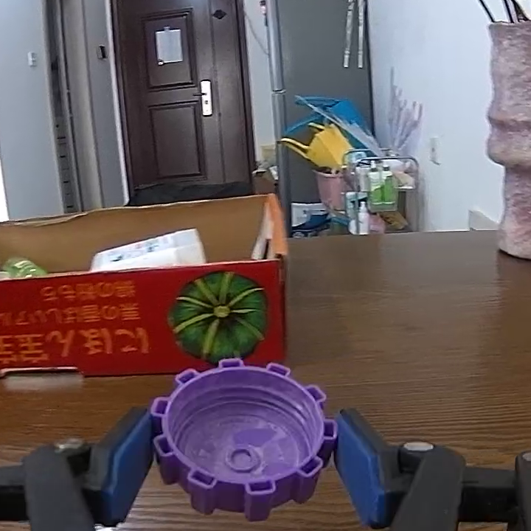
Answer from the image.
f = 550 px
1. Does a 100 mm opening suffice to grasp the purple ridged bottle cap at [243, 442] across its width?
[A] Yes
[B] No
A
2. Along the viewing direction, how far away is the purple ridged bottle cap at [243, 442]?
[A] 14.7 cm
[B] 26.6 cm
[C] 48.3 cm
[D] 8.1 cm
A
